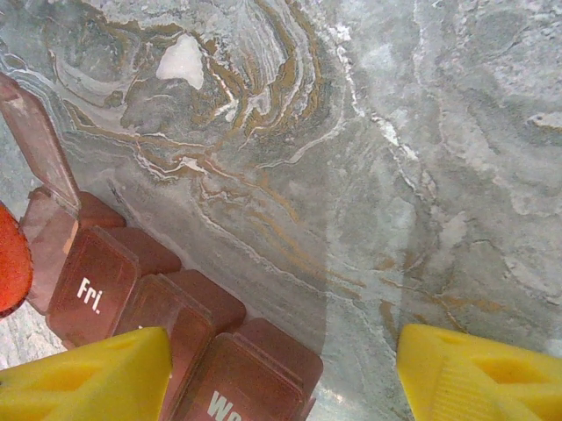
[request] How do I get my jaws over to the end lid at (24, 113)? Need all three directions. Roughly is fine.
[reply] 8 cm left / 6 cm up / 3 cm forward
